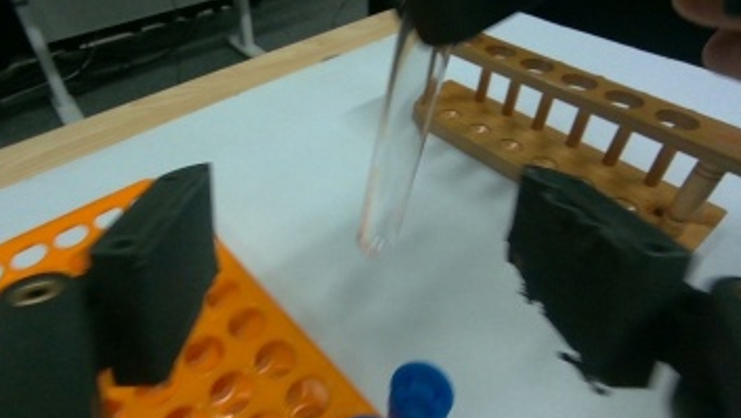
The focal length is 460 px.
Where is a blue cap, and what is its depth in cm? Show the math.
Pixel: (420, 393)
Edge pixels: (391, 396), (452, 396)
Apparent size = 452 - 391 = 61 px
Real size ≈ 1.6 cm
Depth = focal length * real size / apparent size = 460 * 1.6 / 61 = 12.1 cm
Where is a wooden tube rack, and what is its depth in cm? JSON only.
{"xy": [509, 137], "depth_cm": 37.3}
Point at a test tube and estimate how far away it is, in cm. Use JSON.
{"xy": [420, 59], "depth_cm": 10.6}
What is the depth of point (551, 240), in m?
0.086
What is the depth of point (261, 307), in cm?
21.6
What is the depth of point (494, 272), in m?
0.289
